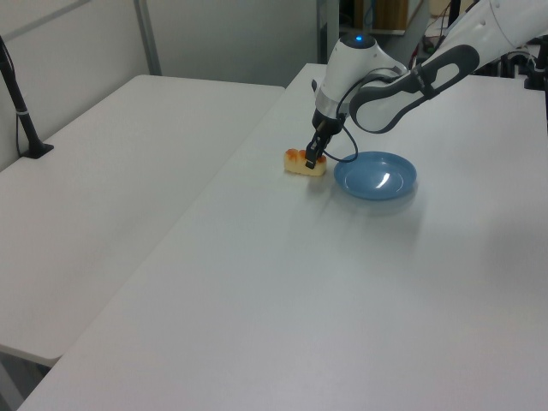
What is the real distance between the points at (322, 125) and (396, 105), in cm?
23.0
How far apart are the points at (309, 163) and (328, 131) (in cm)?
12.1
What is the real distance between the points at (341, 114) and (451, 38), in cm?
29.2
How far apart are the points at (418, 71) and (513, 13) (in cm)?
17.6
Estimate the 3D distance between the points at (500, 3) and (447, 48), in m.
0.11
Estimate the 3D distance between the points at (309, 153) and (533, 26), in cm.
52.9
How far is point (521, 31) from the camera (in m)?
0.88
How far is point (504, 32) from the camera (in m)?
0.89
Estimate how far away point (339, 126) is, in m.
1.19
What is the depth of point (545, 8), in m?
0.85
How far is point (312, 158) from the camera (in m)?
1.25
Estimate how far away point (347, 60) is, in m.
1.05
